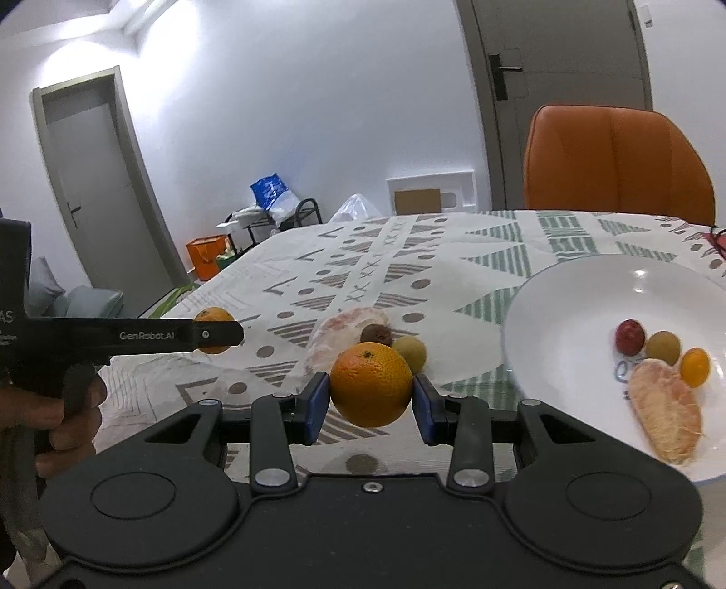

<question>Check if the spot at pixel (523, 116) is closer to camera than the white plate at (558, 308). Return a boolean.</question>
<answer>false</answer>
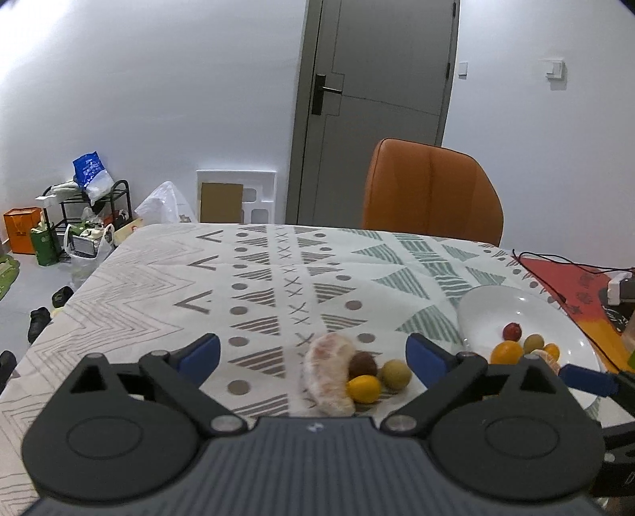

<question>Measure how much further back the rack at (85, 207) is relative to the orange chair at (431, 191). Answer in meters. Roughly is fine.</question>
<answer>approx. 0.62 metres</answer>
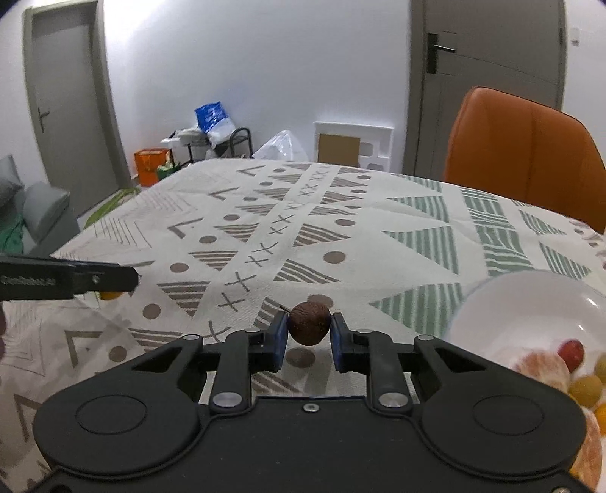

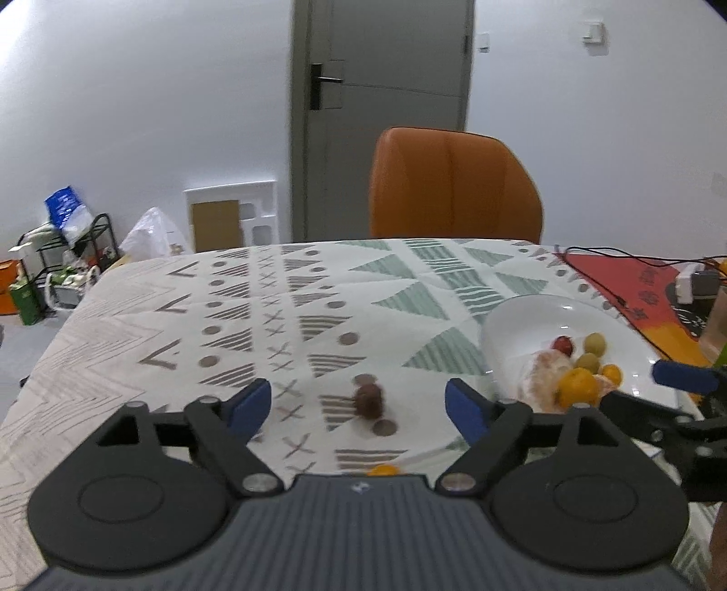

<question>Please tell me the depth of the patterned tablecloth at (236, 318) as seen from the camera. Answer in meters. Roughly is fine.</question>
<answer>approx. 0.32 metres</answer>
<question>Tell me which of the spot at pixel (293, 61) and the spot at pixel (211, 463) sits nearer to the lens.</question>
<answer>the spot at pixel (211, 463)</answer>
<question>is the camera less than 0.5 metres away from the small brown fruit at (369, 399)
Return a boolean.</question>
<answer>true</answer>
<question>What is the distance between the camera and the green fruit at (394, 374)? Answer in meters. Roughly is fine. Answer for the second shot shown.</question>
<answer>approx. 0.23 metres</answer>
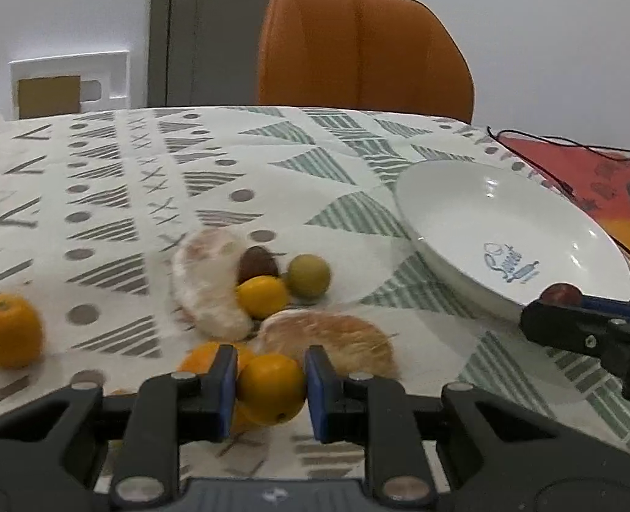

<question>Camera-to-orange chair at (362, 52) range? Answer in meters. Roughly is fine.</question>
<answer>approx. 0.82 metres</answer>
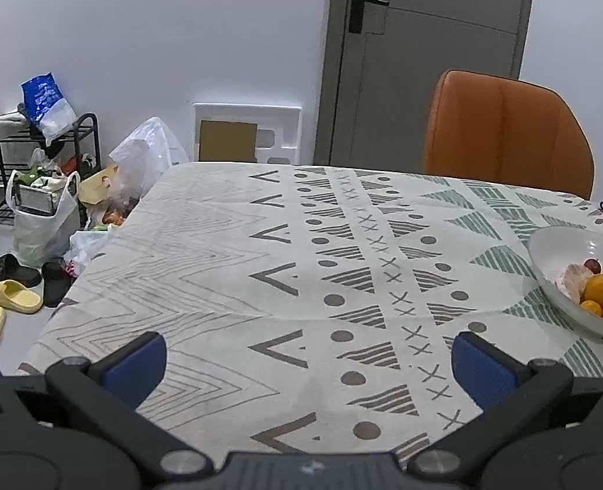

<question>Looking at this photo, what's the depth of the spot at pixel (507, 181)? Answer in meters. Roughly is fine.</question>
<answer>approx. 0.95 metres</answer>
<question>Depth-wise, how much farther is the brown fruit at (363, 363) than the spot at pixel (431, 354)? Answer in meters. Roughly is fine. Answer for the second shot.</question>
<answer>approx. 0.13 metres</answer>
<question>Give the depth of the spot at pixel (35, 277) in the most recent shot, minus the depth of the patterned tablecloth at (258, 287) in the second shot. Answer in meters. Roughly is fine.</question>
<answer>1.14 metres</answer>
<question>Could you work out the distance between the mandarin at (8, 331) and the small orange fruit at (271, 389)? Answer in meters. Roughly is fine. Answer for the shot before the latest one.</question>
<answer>approx. 0.14 metres</answer>
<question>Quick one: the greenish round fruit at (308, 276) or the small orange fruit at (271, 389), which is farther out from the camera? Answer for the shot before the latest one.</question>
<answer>the greenish round fruit</answer>
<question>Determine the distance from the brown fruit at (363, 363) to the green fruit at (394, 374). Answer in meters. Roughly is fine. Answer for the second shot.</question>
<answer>approx. 0.03 metres</answer>
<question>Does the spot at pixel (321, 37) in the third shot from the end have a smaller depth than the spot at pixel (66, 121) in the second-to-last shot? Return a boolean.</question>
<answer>false</answer>
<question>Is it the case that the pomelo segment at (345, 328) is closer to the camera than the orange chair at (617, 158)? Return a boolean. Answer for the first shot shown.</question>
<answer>true</answer>
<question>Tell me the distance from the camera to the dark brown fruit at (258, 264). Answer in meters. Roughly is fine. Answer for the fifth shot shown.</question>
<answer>approx. 0.27 metres</answer>
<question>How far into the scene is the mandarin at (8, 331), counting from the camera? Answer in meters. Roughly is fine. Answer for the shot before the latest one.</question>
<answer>approx. 0.18 metres</answer>
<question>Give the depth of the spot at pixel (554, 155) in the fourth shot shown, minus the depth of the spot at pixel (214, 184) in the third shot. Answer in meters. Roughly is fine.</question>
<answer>0.61 metres</answer>
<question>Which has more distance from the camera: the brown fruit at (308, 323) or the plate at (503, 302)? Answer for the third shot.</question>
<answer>the plate</answer>
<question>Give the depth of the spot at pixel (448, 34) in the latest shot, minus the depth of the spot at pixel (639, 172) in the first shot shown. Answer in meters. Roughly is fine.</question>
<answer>1.11 metres</answer>
